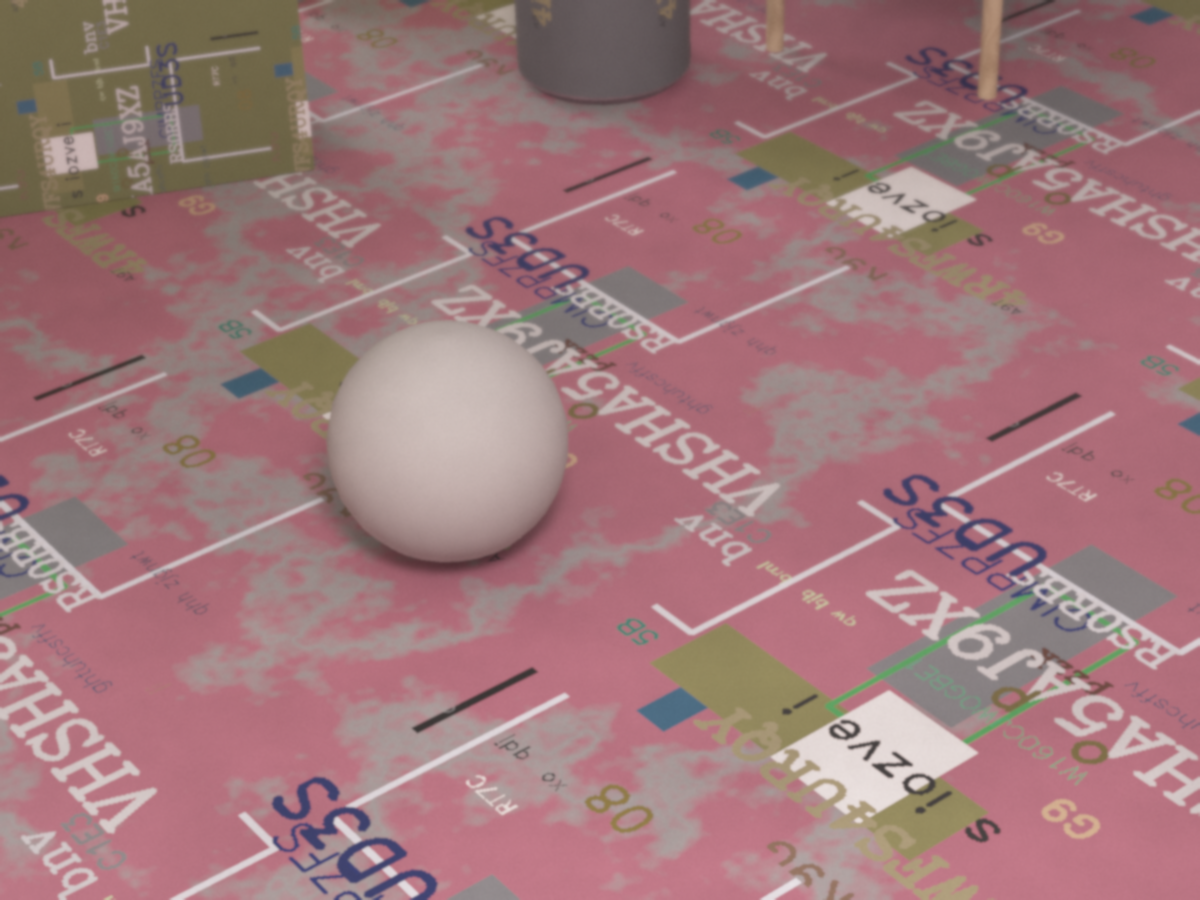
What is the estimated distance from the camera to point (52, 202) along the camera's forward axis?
0.89 metres

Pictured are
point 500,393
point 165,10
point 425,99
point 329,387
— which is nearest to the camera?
point 500,393

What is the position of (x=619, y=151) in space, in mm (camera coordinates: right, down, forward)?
(7, -108, 920)

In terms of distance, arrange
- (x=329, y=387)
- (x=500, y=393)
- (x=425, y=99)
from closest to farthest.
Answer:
1. (x=500, y=393)
2. (x=329, y=387)
3. (x=425, y=99)

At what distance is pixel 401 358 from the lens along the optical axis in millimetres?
683

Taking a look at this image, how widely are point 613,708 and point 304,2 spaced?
1.539 feet

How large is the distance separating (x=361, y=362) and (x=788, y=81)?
32.4cm

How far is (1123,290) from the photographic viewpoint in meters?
0.83

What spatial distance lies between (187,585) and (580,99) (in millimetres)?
310

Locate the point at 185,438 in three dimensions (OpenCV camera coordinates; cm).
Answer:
(-12.5, -0.3, 77.1)

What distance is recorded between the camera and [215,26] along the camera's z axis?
0.87 meters

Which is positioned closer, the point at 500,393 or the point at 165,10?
the point at 500,393

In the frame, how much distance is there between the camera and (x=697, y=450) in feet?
2.49

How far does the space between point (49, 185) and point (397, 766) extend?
331mm

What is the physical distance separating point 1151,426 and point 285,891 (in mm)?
307

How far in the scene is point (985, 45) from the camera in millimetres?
936

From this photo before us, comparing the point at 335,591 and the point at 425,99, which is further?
the point at 425,99

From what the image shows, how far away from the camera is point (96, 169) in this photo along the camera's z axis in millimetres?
891

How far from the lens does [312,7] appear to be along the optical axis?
3.390ft

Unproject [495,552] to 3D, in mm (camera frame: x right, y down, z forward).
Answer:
(-29, 28, 702)

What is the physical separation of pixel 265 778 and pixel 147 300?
24.8 centimetres

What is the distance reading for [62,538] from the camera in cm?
73.0
